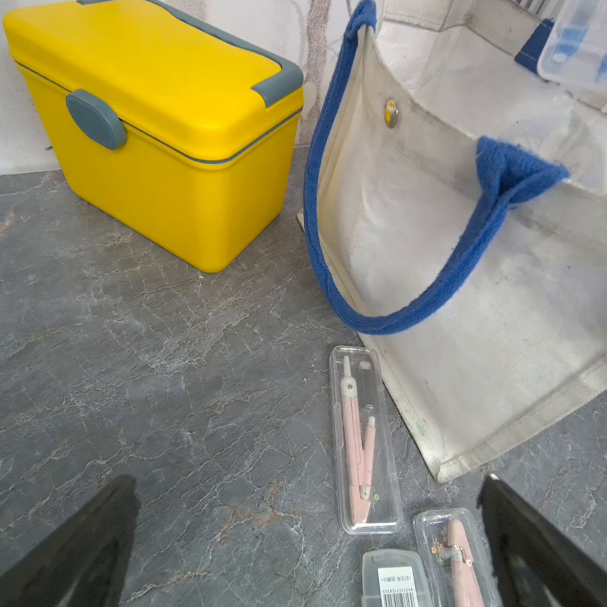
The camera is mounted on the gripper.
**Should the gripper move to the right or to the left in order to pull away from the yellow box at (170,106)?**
Right

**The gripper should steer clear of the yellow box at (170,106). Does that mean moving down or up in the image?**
Down

